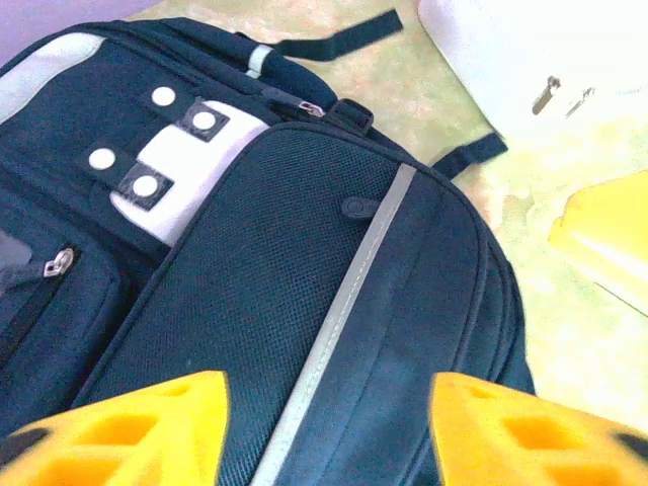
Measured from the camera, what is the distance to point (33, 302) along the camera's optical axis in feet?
0.73

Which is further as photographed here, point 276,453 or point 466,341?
point 466,341

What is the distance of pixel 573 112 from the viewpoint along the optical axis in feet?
1.18

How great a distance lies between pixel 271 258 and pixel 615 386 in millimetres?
320

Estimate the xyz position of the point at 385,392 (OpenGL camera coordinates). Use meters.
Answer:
(0.030, -0.073, -0.193)

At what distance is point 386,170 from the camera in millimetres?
234

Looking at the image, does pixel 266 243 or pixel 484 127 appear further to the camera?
pixel 484 127

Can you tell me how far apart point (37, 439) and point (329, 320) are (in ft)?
0.47

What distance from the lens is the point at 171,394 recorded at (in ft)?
0.26

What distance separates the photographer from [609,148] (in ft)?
1.39

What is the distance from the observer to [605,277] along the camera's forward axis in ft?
0.59

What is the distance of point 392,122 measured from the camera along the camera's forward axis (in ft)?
1.34

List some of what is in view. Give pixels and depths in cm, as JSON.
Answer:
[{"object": "dark strap", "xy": [335, 38], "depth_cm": 43.0}]

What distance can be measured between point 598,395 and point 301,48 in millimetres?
429

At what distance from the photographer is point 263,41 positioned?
1.423ft

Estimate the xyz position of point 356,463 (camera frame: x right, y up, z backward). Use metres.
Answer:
(0.016, -0.107, -0.192)

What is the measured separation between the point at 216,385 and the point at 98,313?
16.6 cm

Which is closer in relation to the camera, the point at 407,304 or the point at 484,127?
the point at 407,304
